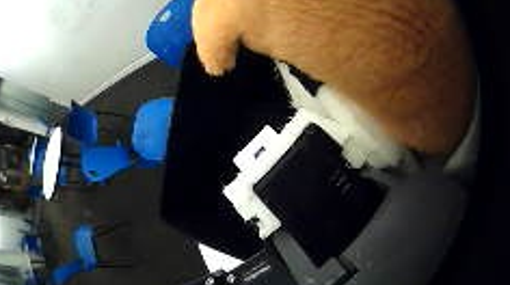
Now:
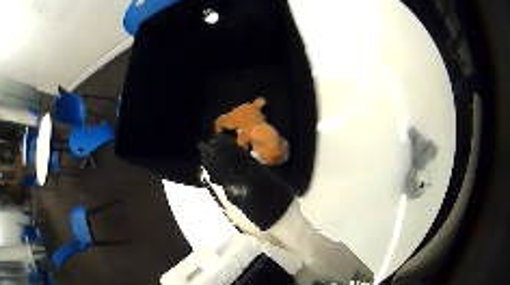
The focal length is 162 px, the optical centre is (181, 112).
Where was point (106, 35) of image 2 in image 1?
[123, 52]
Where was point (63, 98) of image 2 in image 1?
[76, 112]
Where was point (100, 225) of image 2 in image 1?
[105, 245]
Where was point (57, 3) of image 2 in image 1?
[74, 16]
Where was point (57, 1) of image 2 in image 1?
[74, 13]
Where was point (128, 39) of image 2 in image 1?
[146, 56]
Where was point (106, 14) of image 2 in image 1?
[124, 30]
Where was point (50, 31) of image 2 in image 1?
[66, 44]
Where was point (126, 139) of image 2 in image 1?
[171, 194]
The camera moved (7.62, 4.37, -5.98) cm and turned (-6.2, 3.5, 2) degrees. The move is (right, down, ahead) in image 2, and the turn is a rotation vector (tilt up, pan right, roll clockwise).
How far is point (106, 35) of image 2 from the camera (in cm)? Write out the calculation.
In image 1: (123, 52)
Lens distortion: too large to triangulate
Depth by eye ≈ 207.9 cm
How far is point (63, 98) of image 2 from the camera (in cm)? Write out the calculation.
In image 1: (76, 112)
Lens distortion: too large to triangulate
Depth by eye ≈ 148.2 cm
